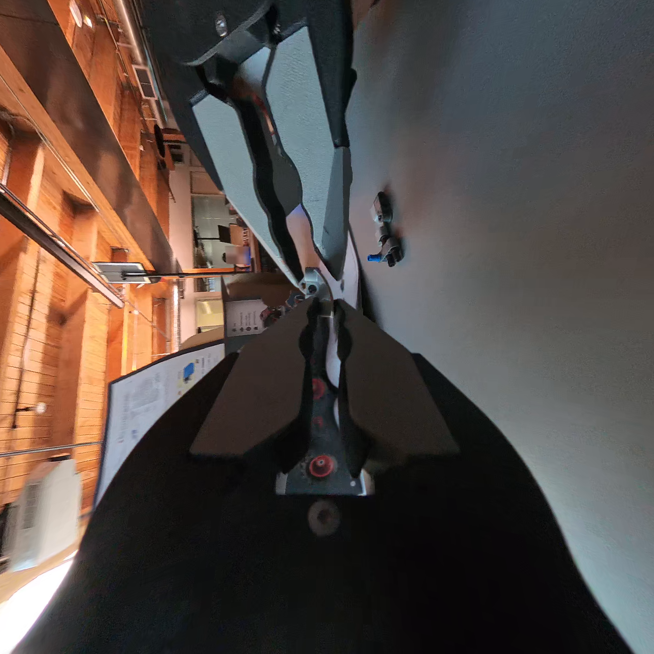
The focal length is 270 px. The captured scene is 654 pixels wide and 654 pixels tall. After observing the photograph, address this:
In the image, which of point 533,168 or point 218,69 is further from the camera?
point 218,69

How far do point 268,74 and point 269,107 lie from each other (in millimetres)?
11

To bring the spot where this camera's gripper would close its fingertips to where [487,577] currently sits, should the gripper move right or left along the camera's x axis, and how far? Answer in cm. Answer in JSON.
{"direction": "right", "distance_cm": 2.5}

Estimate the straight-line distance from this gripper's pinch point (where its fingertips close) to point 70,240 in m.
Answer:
5.960

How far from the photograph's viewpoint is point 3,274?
9.429 ft

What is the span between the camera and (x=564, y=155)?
0.299ft

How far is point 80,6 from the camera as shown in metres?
4.663

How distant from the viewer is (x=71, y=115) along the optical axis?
334.4cm

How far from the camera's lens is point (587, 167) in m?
0.086

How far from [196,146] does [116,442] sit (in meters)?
0.647

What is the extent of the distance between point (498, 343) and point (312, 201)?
107mm

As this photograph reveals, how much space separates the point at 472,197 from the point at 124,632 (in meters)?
0.168

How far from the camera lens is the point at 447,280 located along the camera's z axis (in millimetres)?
150

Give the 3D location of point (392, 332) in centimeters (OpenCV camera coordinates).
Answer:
(5.1, 0.4, 21.4)

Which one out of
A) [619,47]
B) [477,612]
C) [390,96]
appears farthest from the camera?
[390,96]

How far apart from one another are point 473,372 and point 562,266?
0.200ft

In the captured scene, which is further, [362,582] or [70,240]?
[70,240]

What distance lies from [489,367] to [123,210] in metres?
6.287

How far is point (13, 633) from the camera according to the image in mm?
1249

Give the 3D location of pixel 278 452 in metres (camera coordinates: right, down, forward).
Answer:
(-0.012, 0.031, 0.068)

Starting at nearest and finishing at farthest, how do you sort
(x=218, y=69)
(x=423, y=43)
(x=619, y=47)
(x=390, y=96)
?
(x=619, y=47) → (x=218, y=69) → (x=423, y=43) → (x=390, y=96)

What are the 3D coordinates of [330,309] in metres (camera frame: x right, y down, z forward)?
(0.002, -0.008, 0.135)

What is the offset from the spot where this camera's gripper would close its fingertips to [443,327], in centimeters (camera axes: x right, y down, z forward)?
(6.6, 1.5, 0.3)

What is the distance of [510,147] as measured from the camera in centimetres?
10.9

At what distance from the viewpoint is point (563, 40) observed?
0.089m

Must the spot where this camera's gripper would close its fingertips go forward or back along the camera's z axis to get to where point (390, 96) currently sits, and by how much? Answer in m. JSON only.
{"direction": "forward", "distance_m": 0.037}

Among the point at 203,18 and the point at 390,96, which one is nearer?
the point at 203,18
